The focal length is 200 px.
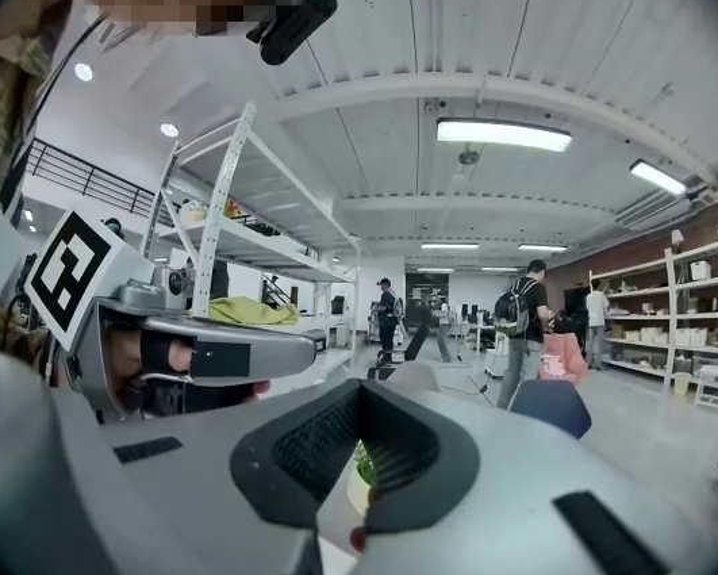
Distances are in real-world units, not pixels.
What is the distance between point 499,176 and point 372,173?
6.025 feet

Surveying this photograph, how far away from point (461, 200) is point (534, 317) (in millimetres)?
2161

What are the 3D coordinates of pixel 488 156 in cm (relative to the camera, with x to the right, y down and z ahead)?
(159.7, -160.2, 198.3)

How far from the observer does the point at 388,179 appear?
2810 mm

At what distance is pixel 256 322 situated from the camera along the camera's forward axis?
107.5 cm

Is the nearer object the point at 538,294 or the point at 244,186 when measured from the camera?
the point at 244,186

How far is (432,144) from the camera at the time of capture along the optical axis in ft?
6.53

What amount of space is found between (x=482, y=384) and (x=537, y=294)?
1993 mm

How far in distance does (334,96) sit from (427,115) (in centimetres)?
94.0

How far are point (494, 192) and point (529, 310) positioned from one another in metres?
2.06

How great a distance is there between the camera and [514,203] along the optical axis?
2.77 m

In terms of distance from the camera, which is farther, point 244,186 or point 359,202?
point 359,202

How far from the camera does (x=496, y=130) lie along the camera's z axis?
1.24m

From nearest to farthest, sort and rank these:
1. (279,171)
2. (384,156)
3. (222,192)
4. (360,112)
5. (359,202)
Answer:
(222,192) < (279,171) < (360,112) < (384,156) < (359,202)

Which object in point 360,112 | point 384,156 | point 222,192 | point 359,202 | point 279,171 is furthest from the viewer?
point 359,202

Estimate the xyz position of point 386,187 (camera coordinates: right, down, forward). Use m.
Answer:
(0.433, -1.595, 3.027)

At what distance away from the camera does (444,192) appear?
2988 millimetres

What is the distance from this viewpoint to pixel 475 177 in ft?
8.07

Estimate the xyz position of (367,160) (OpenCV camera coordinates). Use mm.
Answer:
(108, -1677, 2419)

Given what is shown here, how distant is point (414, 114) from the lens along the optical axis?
5.274 ft

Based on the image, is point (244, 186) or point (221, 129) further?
point (244, 186)

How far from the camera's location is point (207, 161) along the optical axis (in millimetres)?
886

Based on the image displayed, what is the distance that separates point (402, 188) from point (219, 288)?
3.00m
